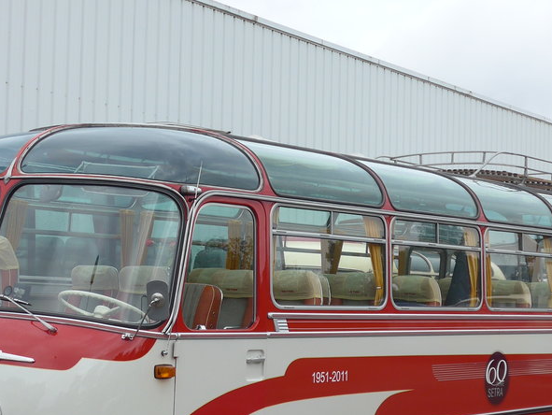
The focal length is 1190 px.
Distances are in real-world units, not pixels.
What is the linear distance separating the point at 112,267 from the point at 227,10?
12.2 m

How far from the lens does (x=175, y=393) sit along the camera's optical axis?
6.56 m

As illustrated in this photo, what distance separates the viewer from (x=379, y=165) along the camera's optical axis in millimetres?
9052

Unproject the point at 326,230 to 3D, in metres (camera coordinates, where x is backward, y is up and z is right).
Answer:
(-7.95, -0.15, 0.34)

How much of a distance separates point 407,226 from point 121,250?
2.81 metres

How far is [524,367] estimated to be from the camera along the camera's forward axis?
9.97 metres

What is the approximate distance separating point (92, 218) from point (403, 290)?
109 inches

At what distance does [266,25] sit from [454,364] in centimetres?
1108

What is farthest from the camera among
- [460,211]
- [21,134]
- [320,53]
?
[320,53]

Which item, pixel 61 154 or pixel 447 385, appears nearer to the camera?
pixel 61 154

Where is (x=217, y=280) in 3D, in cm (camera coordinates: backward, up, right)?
(-700, -43, -35)

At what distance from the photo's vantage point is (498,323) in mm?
9684

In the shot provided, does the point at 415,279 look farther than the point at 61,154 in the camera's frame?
Yes

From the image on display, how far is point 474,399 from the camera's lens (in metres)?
9.29

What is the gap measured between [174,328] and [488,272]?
12.7 ft

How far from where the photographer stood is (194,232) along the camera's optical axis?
6838 mm

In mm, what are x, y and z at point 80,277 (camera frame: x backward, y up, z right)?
(-6662, -392, -1100)

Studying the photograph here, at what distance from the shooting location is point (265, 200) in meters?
7.45

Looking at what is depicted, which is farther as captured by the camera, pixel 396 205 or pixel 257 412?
pixel 396 205

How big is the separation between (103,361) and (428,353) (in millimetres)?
3197

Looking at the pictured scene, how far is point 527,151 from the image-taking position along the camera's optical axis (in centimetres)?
2805

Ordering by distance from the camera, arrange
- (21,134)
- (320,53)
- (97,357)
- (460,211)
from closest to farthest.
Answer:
(97,357), (21,134), (460,211), (320,53)

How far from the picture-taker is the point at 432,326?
8880 mm
